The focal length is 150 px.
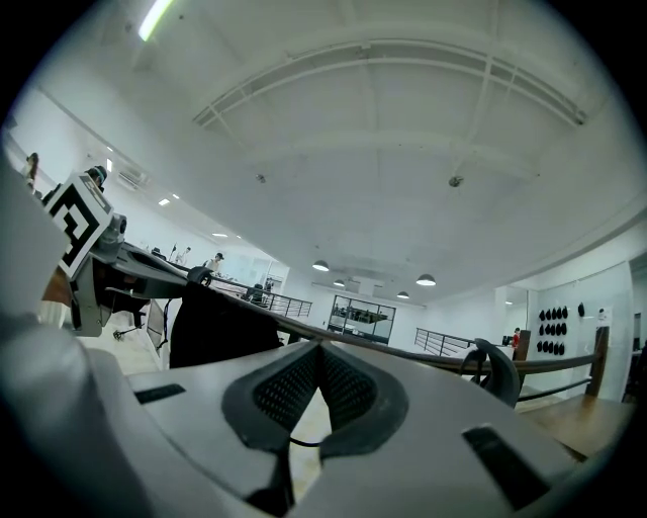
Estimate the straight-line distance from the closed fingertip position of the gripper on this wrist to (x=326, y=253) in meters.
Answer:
5.329

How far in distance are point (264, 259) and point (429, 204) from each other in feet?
19.645

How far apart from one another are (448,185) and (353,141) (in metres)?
1.761

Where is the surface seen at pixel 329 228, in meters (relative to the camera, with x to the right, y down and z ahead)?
(0.138, -1.022, 4.093)

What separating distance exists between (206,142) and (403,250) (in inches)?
198.25

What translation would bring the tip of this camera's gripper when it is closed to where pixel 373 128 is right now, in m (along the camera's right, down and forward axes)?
(0.712, -1.998, 1.583)

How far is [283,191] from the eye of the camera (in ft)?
10.131

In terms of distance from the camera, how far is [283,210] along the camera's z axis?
360.8cm

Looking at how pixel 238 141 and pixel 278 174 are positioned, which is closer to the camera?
pixel 238 141

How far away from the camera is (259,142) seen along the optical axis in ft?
6.672

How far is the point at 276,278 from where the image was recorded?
6.001 metres

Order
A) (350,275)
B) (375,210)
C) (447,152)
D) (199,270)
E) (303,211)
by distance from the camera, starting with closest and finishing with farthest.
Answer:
(199,270)
(447,152)
(375,210)
(303,211)
(350,275)

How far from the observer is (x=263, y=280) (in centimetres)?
595.0

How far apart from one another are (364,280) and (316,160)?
15.813 feet

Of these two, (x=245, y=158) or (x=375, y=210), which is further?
(x=375, y=210)

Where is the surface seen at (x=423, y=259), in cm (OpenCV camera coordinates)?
(293.3, -18.1, 406.2)

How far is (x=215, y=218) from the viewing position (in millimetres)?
2981

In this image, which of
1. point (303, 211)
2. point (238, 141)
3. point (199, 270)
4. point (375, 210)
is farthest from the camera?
point (303, 211)

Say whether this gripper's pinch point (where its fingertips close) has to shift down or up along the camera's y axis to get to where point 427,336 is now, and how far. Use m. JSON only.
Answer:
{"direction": "down", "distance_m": 2.573}

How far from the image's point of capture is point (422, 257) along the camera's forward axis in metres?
4.010

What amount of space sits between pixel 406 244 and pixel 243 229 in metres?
4.298

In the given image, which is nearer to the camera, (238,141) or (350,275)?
(238,141)

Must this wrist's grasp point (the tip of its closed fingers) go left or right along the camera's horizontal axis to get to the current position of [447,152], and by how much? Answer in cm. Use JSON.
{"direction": "right", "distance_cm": 180.5}

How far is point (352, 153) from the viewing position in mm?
2142

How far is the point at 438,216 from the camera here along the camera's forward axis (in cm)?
263.5

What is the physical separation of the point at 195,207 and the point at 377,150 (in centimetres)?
362.5

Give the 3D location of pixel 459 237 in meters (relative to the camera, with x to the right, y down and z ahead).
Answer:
(3.143, -0.659, 2.833)
